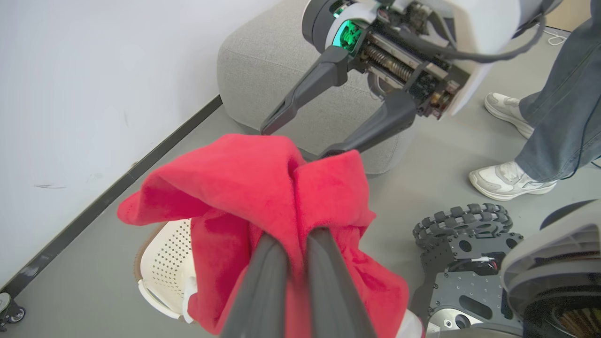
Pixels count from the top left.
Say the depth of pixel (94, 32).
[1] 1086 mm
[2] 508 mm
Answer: [2]
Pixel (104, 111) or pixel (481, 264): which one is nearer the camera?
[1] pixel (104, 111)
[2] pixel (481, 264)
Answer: [2]
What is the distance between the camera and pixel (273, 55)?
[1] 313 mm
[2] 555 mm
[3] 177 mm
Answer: [2]
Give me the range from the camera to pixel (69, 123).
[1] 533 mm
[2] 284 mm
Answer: [1]
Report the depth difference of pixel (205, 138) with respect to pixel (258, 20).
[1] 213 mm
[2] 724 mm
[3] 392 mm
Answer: [1]
